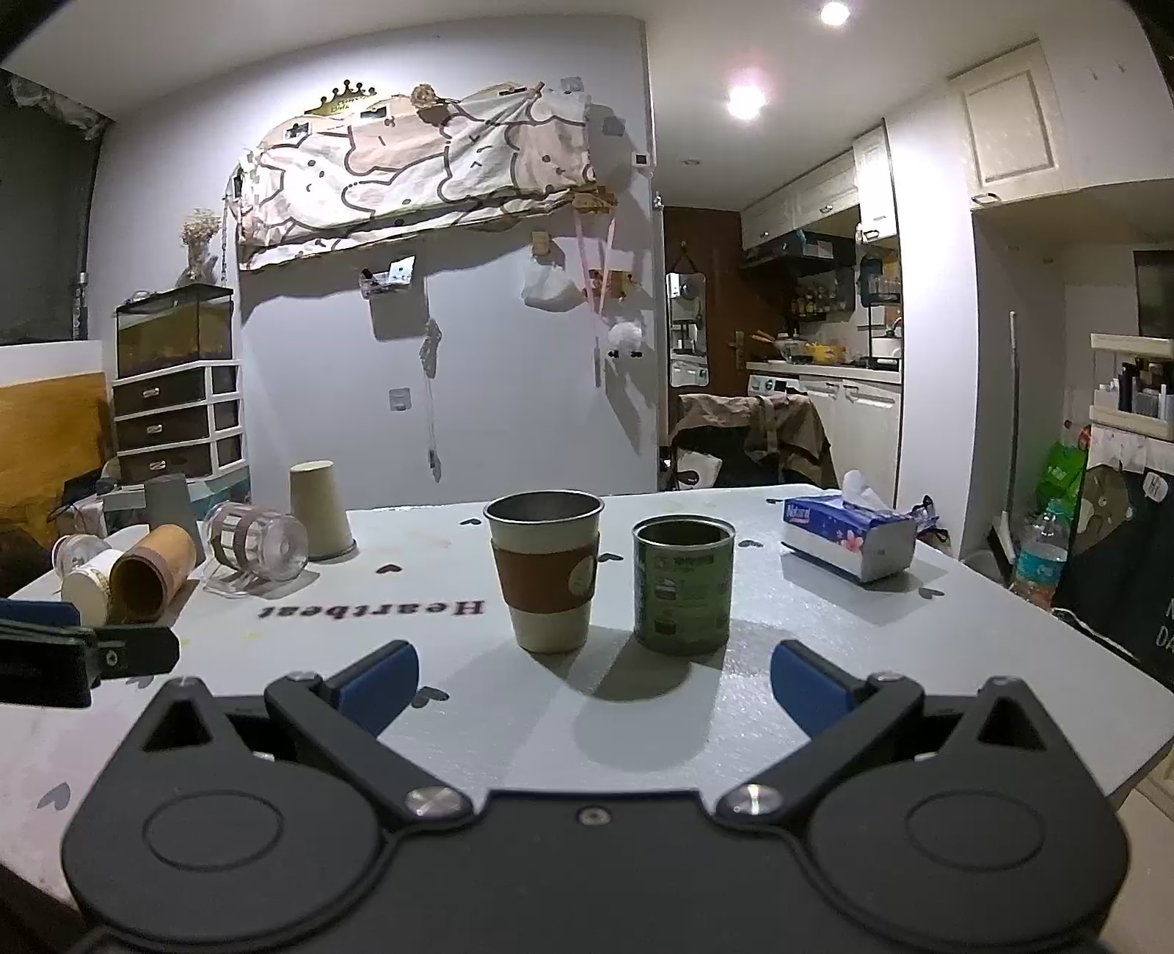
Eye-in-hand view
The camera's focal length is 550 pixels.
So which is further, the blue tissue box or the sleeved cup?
the blue tissue box
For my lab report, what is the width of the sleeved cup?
about 6.8 cm
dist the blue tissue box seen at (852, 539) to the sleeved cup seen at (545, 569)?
about 28.0 cm
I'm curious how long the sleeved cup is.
about 12.0 cm
